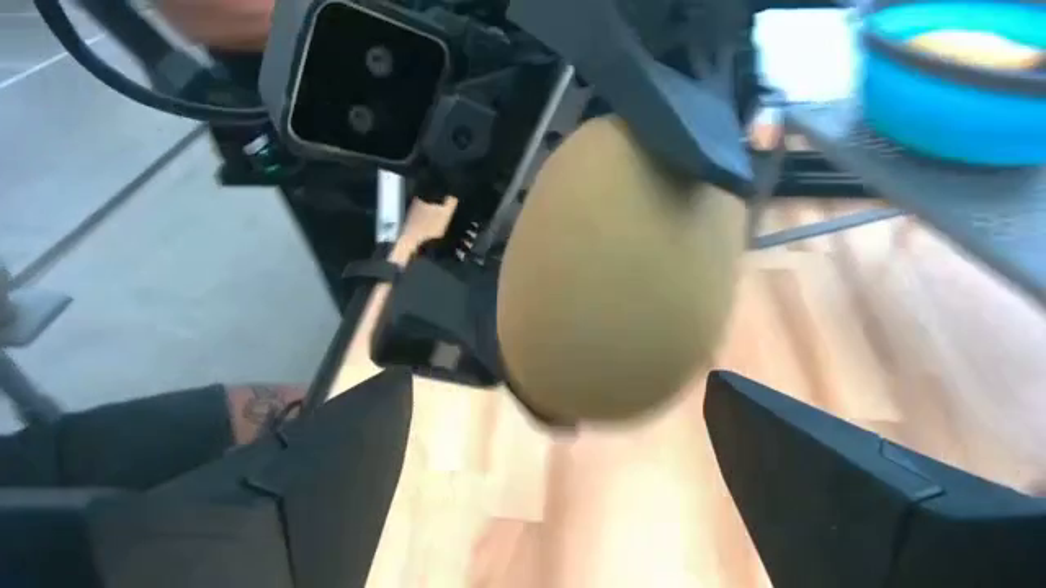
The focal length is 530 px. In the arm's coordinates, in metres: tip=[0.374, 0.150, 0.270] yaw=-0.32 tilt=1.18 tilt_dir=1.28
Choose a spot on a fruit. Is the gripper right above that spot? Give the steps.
Fruit: pixel (621, 268)
Spot straight below the gripper: (570, 407)
Gap right in the picture ≈ 0.012 m
Gap up in the picture ≈ 0.015 m
Picture right, in the arm's axes = (cos(yaw), sin(yaw)) = (cos(-0.32), sin(-0.32)) = (0.949, -0.315)
Picture up, in the arm's axes = (-sin(yaw), cos(yaw)) = (0.315, 0.949)
Move = gap right * picture right + gap up * picture up = 0.012 * (0.949, -0.315) + 0.015 * (0.315, 0.949) = (0.016, 0.010) m
Goal = tip + move = (0.374, 0.150) + (0.016, 0.010) = (0.390, 0.160) m
Distance to move = sqrt(0.016^2 + 0.010^2) = 0.019 m
Lined up (within 0.02 m)? 0.019 < 0.02, so yes
